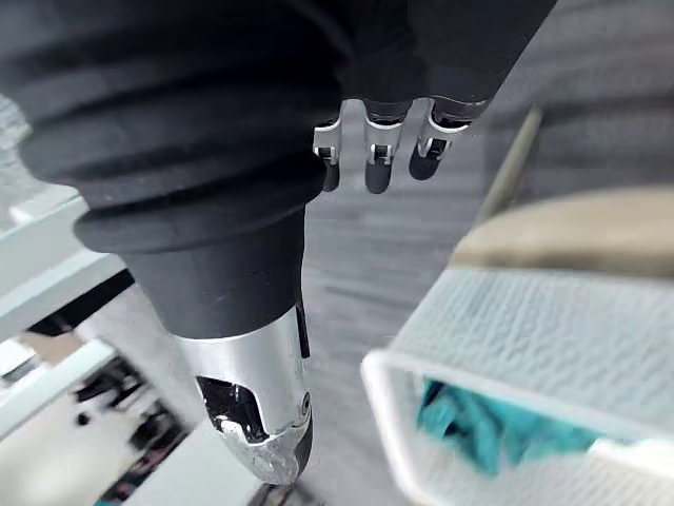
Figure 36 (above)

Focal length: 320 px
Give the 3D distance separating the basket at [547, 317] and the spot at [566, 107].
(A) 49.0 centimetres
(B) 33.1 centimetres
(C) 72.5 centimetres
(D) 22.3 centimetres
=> (A)
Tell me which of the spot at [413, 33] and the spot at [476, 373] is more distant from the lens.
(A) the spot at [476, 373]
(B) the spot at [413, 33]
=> (A)
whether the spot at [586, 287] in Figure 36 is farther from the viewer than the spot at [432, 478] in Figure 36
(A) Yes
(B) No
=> (B)
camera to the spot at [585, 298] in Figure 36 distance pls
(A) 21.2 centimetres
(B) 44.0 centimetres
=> (A)
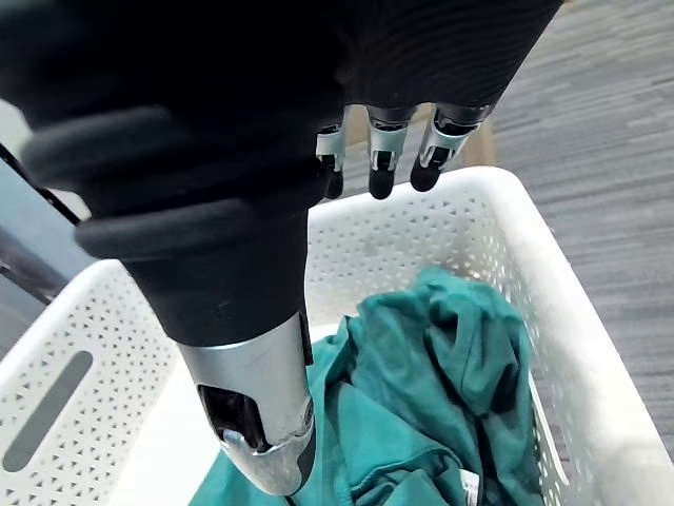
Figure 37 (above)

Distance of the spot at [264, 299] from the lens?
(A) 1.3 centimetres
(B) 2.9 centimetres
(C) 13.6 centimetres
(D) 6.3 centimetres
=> (D)
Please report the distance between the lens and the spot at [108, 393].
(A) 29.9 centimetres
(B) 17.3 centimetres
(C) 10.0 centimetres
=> (A)
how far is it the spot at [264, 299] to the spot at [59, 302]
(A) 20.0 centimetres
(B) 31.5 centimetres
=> (B)
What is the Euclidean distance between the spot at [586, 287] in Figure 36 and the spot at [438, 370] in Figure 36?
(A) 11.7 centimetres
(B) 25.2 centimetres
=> (A)
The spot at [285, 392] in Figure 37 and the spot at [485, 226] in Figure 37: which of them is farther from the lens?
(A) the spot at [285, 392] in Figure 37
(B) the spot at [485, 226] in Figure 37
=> (B)
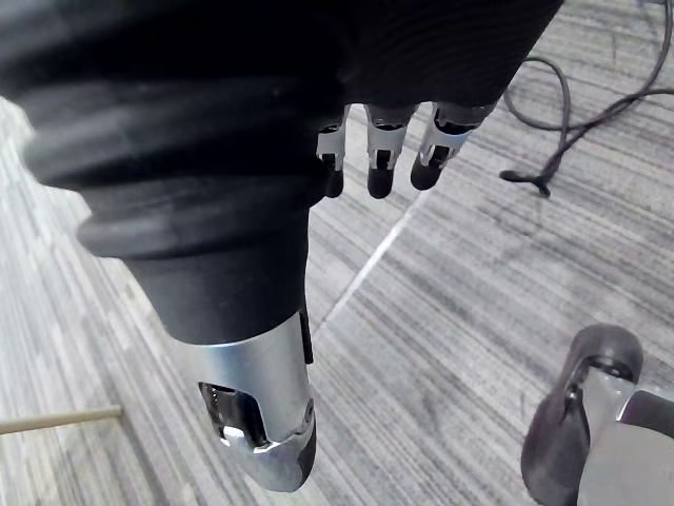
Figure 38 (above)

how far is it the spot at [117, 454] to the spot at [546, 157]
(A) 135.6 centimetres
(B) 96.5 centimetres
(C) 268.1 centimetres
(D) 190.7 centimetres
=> (B)
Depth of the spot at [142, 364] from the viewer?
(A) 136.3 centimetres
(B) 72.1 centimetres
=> (B)
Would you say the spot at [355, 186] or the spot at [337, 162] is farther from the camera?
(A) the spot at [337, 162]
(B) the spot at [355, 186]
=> (B)
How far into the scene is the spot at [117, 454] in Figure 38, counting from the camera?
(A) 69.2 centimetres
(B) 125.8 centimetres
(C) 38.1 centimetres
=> (A)
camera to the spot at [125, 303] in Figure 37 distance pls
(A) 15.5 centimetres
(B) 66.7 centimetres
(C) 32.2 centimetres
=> (C)
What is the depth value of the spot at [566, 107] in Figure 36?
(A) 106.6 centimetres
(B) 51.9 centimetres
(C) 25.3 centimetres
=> (B)
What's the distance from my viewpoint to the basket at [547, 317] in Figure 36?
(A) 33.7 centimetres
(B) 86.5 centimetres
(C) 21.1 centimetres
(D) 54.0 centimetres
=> (C)
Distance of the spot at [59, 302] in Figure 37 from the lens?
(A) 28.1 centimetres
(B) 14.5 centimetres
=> (A)
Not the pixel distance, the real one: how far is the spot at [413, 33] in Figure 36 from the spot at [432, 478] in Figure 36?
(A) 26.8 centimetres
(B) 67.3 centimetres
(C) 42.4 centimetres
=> (C)
